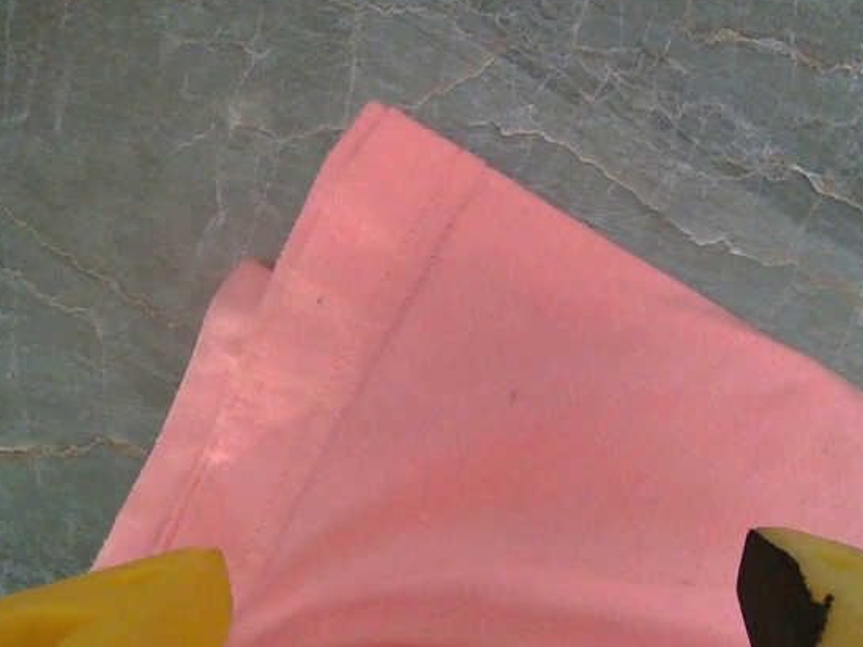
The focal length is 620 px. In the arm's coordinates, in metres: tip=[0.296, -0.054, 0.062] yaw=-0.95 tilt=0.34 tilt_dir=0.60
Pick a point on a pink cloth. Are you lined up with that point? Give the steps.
Pink cloth: at (478, 456)
Spot straight below the gripper: (481, 463)
Gap right in the picture ≈ 0.000 m
Gap up in the picture ≈ 0.001 m
Picture right, in the arm's axes = (cos(yaw), sin(yaw)) = (cos(-0.95), sin(-0.95)) = (0.582, -0.813)
Picture up, in the arm's axes = (-sin(yaw), cos(yaw)) = (0.813, 0.582)
Move = gap right × picture right + gap up × picture up = 0.000 × (0.582, -0.813) + 0.001 × (0.813, 0.582) = (0.001, 0.001) m
Target = tip + move = (0.296, -0.054) + (0.001, 0.001) = (0.297, -0.053) m
Length of the move = √(0.001² + 0.001²) = 0.001 m
Lined up (within 0.02 m)? 0.001 < 0.02, so yes
